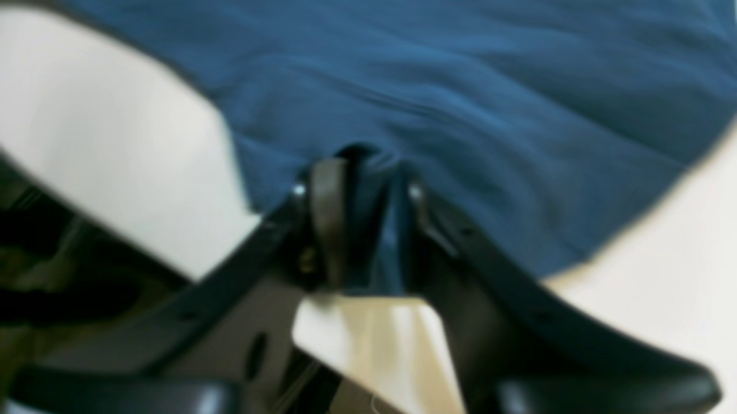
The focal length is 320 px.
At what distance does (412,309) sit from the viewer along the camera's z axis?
0.140m

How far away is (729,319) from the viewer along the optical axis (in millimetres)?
134

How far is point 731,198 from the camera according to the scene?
144 mm

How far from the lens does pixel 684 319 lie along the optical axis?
136 mm

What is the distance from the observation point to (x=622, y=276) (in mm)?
141

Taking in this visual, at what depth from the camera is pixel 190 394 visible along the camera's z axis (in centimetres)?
3.8

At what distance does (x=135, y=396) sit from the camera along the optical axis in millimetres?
37

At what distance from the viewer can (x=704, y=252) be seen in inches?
5.54

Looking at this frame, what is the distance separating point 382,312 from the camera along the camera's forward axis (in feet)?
0.463

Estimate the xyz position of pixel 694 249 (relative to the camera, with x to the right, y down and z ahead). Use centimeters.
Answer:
(14.8, 1.9, 14.1)

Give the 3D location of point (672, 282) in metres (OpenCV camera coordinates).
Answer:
(0.136, 0.034, 0.140)

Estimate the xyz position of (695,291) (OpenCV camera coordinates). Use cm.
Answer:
(14.5, 3.7, 13.8)
